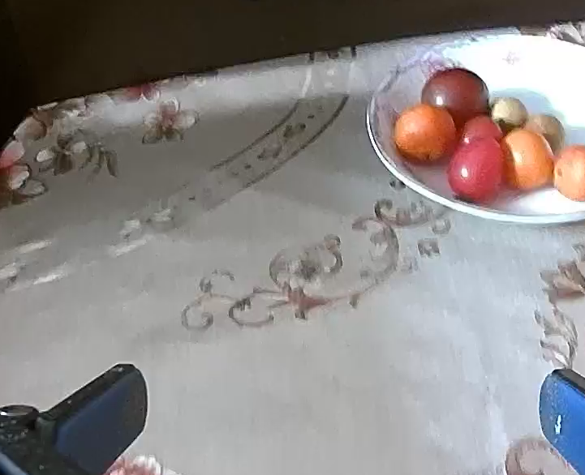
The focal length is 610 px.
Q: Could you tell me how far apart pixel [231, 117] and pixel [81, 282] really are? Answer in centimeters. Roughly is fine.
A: 16
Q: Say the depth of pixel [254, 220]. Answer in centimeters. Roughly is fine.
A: 35
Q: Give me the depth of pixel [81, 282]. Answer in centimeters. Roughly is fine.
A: 33
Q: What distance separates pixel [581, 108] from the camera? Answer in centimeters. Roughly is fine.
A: 35
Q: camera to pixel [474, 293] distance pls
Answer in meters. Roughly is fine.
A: 0.29
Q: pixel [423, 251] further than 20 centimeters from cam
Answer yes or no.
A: Yes
